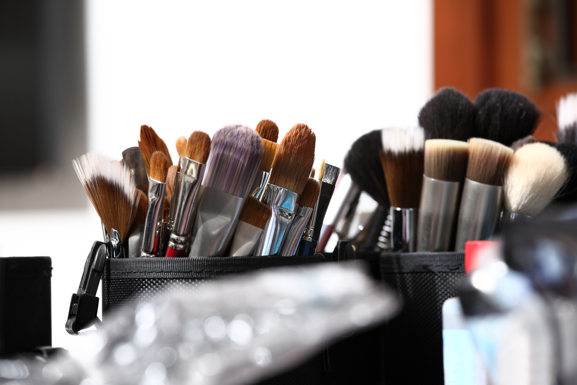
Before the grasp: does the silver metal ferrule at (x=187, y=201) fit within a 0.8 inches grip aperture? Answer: Yes
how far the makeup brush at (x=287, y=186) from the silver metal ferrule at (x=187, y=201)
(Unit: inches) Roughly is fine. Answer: 2 inches
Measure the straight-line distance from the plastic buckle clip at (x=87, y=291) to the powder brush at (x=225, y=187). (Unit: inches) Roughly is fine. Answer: 3 inches
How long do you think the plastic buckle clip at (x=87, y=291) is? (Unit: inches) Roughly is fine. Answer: 2 inches
